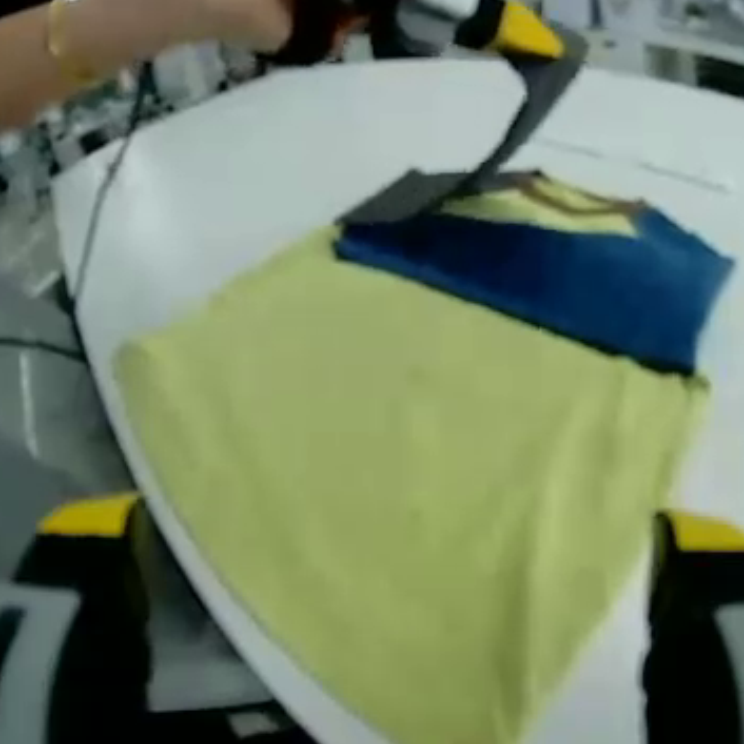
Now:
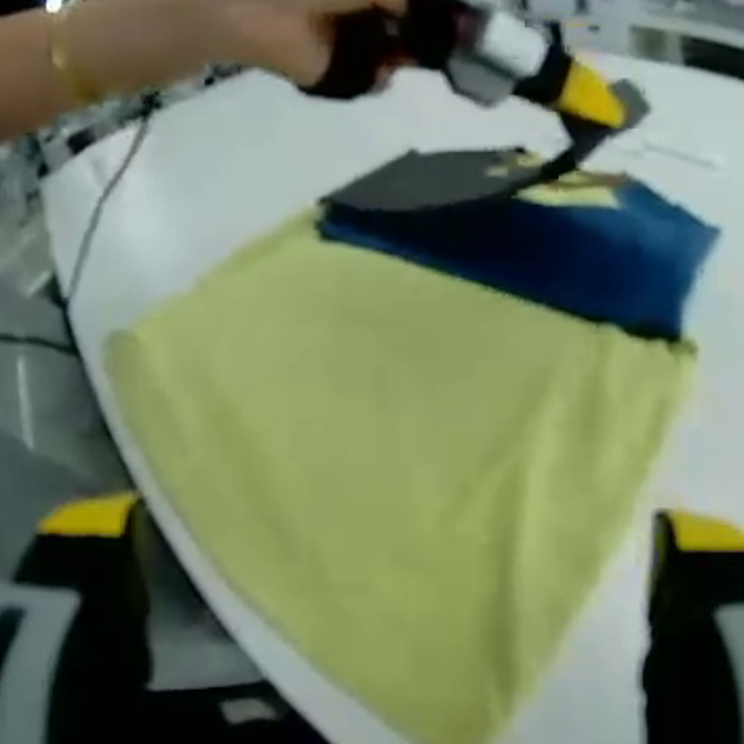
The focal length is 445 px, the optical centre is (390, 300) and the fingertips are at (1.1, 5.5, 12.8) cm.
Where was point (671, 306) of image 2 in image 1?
[685, 340]
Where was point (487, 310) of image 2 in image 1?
[503, 337]
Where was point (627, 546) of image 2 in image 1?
[635, 579]
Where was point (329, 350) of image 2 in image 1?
[343, 372]
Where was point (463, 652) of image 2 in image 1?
[471, 675]
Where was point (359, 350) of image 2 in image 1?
[373, 374]
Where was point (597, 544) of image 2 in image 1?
[607, 578]
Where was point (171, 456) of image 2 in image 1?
[179, 468]
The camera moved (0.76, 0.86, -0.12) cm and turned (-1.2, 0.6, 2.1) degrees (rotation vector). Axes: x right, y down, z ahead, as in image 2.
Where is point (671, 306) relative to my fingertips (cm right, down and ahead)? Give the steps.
Same point in image 1: (685, 340)
Lens distortion: too large to triangulate
Estimated depth ≈ 23.8 cm
Right of the camera ≈ 17.6 cm
Down from the camera ≈ 0.4 cm
Offset = (right, down, depth) − fingertips = (17.6, 0.4, 23.8) − (1.1, 5.5, 12.8) = (16.5, -5.1, 11.0) cm
Between the fingers? no
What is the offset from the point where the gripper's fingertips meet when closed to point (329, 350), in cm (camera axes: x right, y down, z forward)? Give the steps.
Same point in image 1: (343, 372)
Lens distortion: small
With the camera's turn undone = (343, 372) rotated by (1.2, -0.6, -2.1) degrees = (341, 364)
Shift in y = 364 − 350 = 14 px
Pixels from centre = 364 − 300 = 64 px
Depth = (focal length × move down − pixels from centre × move ahead) / shift = (445 × 0.86 − 64 × (-0.12)) / 14 = (382.7 − (-7.68)) / 14 = 390.38 / 14 = 27.9 cm
Right of the camera = (x − centre x) × depth / focal length = (329 − 390) × 27.9 / 445 = -3.8 cm
Down from the camera = (y − centre y) × depth / focal length = (350 − 300) × 27.9 / 445 = 3.1 cm
Offset = (right, down, depth) − fingertips = (-3.8, 3.1, 27.9) − (1.1, 5.5, 12.8) = (-4.9, -2.4, 15.1) cm
Between the fingers? no
